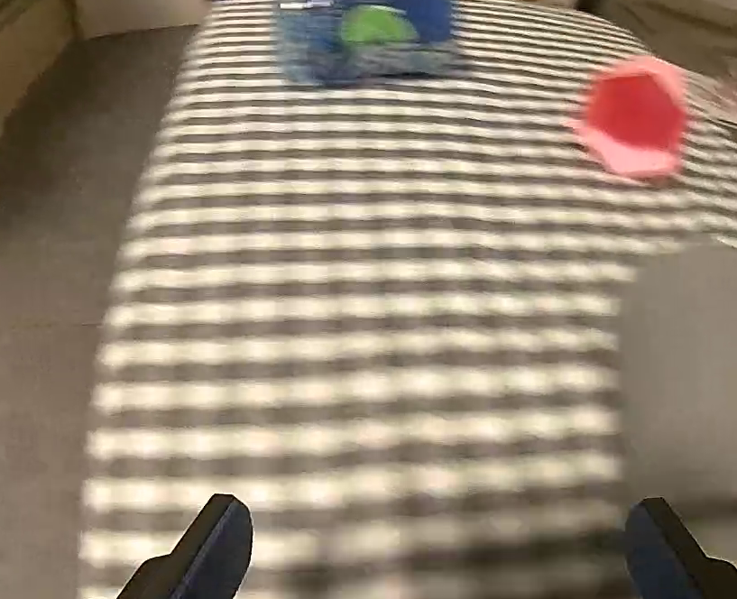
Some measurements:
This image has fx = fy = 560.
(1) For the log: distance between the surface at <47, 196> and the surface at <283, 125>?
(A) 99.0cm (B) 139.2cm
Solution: A
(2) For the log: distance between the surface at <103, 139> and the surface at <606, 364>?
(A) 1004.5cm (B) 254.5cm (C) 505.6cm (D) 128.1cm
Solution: D
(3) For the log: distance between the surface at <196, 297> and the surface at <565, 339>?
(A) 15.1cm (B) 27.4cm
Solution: A
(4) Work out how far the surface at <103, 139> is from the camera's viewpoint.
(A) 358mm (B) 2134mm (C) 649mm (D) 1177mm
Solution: D
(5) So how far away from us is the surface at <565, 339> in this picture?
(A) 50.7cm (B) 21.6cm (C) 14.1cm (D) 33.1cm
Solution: B
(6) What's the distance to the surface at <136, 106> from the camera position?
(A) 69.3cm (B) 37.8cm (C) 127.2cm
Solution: C
